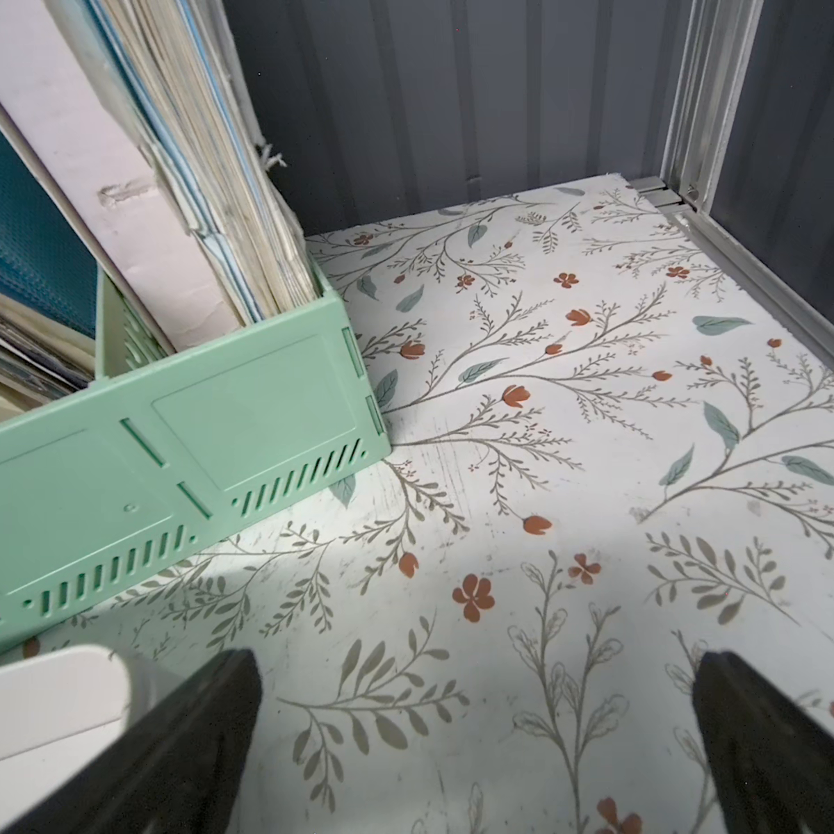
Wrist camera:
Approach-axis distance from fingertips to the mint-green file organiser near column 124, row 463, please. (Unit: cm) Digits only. 8.3
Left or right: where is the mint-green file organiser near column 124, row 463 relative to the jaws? left
